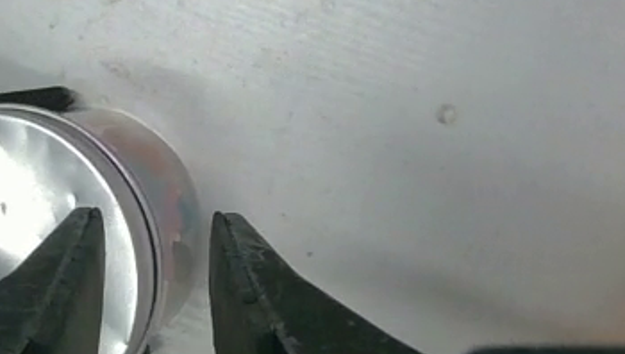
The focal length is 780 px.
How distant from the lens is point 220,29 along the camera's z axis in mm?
240

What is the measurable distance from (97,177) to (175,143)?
0.219 feet

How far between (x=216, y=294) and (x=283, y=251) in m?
0.125

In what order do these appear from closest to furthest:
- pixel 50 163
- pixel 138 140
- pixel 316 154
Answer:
1. pixel 50 163
2. pixel 138 140
3. pixel 316 154

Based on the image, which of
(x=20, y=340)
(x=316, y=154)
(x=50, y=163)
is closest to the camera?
(x=20, y=340)

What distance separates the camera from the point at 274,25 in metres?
0.239

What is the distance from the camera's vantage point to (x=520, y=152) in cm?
23.9

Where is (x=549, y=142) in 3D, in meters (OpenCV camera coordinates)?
(0.066, -0.010, 0.238)

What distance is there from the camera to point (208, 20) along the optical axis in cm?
24.0

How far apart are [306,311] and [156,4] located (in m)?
0.169

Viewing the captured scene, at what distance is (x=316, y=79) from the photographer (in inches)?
9.46

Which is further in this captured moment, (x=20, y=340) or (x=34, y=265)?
(x=34, y=265)

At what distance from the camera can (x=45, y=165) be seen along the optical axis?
180 mm

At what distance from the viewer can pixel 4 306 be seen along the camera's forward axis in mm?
90

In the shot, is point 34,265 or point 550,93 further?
point 550,93

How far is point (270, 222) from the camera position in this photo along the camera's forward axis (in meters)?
0.246

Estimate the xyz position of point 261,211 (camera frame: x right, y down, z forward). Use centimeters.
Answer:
(-1.7, 1.1, 24.6)

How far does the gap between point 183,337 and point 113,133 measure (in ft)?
0.255

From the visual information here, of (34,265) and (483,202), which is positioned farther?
(483,202)

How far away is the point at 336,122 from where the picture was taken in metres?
0.241

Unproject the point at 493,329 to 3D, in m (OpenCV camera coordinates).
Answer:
(0.052, 0.045, 0.245)

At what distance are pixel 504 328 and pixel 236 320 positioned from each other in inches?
6.45

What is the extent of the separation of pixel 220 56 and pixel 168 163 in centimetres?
3.8
